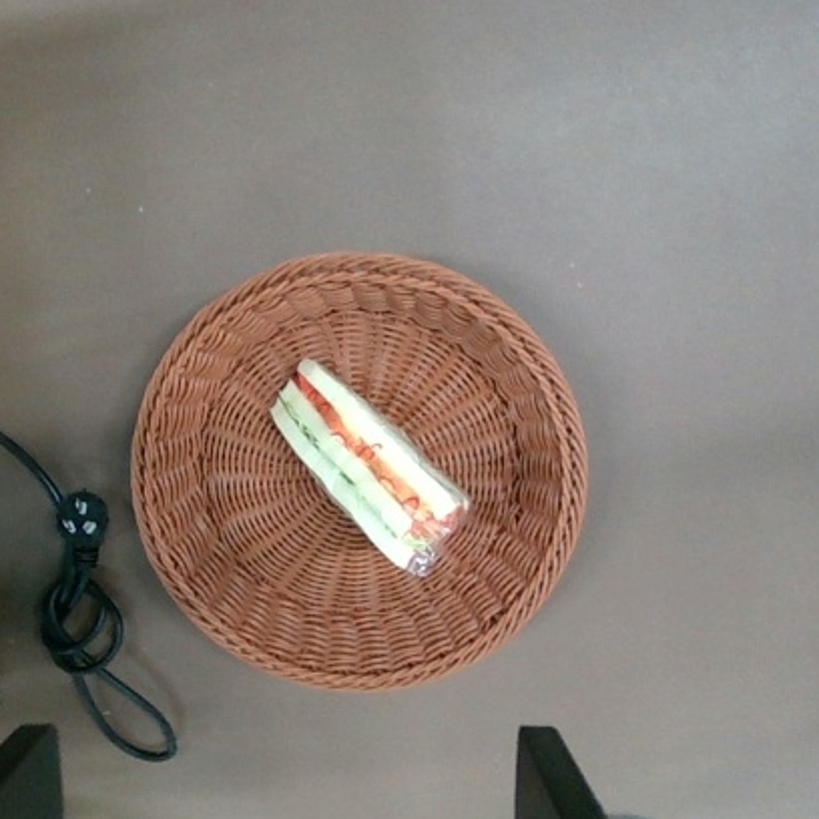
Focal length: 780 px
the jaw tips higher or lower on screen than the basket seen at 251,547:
lower
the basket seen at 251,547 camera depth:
0.57 meters
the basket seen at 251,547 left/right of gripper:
left
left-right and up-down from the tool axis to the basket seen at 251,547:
left 0.06 meters and down 0.06 meters
